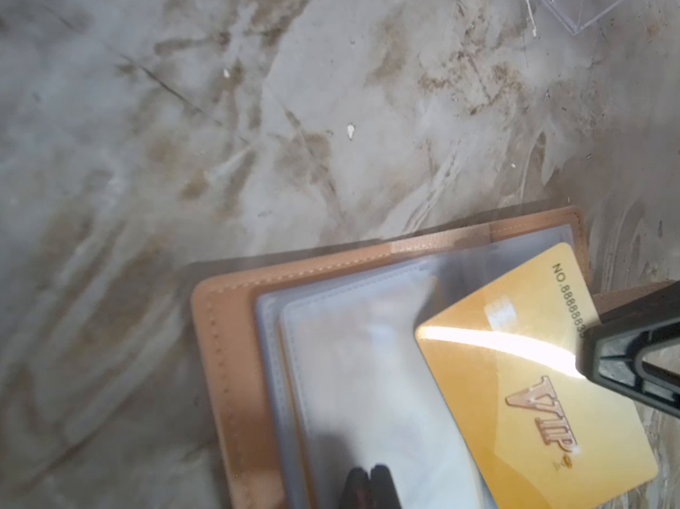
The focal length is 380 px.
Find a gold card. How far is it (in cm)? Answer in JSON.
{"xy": [552, 432], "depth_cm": 12.1}
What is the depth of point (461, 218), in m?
0.14
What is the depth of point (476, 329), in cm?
11.6
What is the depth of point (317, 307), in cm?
10.0
